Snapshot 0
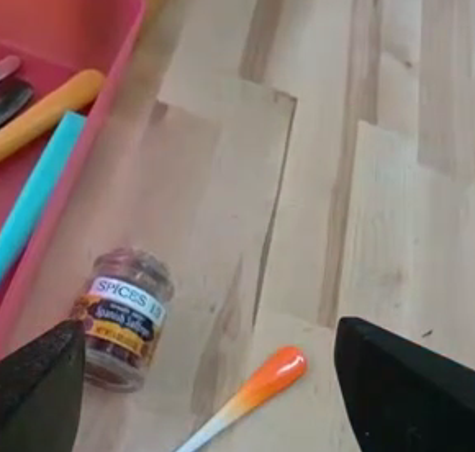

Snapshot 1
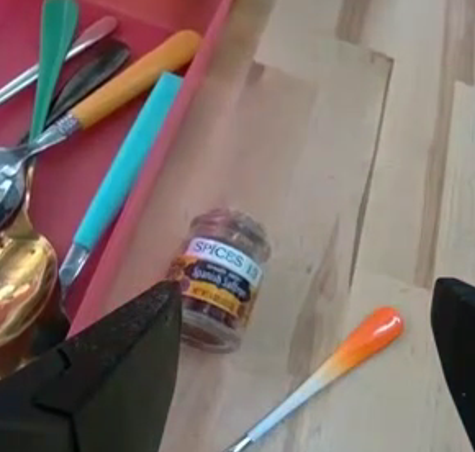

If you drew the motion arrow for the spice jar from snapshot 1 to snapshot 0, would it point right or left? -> left
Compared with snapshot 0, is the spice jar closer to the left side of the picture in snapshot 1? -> no
